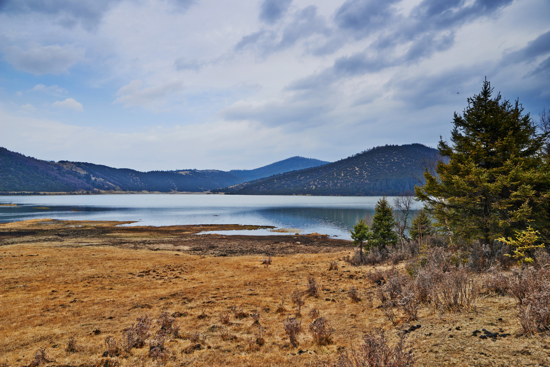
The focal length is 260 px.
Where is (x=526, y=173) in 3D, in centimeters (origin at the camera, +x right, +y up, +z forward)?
(1186, 47, 1209)

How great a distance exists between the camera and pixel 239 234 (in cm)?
5178

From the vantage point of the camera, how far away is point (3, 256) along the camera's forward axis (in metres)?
22.8

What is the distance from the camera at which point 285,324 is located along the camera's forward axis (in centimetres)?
802

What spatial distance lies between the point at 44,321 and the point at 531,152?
24263 millimetres

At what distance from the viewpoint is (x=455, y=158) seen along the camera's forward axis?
1524 cm

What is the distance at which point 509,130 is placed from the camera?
14.2 meters

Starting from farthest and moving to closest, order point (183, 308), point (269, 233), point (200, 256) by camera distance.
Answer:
point (269, 233)
point (200, 256)
point (183, 308)

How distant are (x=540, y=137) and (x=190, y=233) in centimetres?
4941

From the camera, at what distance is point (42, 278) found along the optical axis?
1608 centimetres

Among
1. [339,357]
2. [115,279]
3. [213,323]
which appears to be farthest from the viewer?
[115,279]

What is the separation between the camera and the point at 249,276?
58.6 ft

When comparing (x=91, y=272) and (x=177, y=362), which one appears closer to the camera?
(x=177, y=362)

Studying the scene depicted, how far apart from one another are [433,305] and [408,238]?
20.4 metres

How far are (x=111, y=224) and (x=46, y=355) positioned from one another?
63.4 m

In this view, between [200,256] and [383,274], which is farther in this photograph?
[200,256]

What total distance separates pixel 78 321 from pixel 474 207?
19.9 m

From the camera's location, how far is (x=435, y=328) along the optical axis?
628 cm

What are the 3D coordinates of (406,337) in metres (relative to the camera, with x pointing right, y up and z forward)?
(3.22, -3.77, 6.27)

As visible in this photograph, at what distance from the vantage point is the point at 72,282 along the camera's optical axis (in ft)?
51.3

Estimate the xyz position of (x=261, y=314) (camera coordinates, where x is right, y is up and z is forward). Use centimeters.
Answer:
(-54, -528, 1034)

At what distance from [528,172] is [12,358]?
20534 mm

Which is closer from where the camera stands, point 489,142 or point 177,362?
point 177,362
